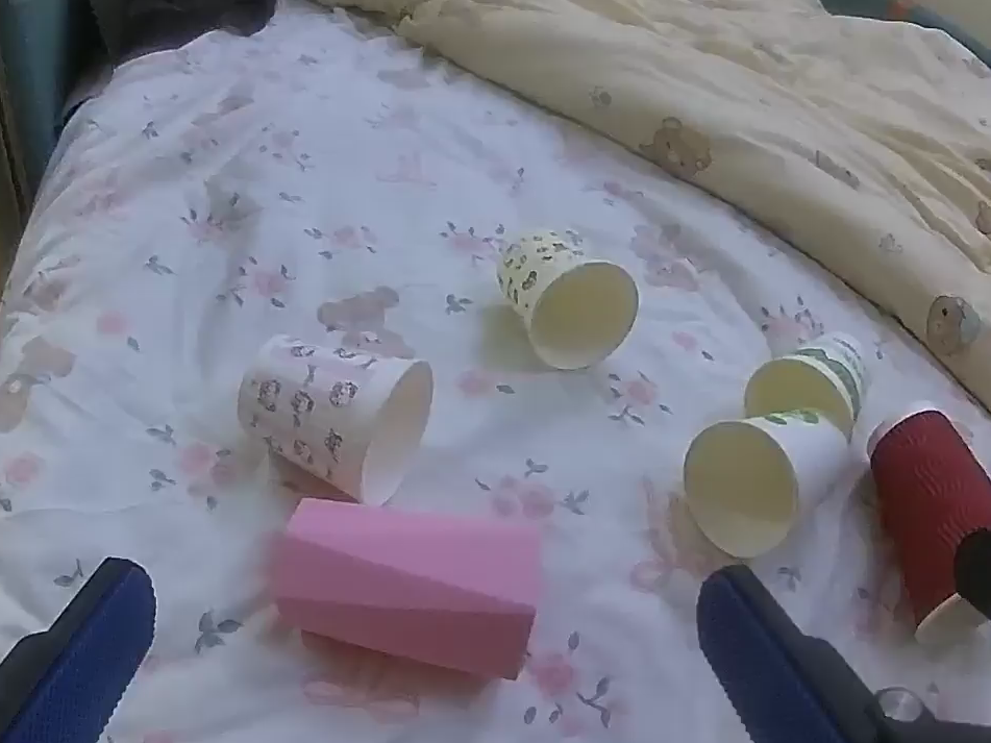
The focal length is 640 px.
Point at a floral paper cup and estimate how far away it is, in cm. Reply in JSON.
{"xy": [578, 304], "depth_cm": 35.1}
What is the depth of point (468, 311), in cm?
39.6
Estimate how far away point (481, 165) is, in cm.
51.6
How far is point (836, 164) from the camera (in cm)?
47.2
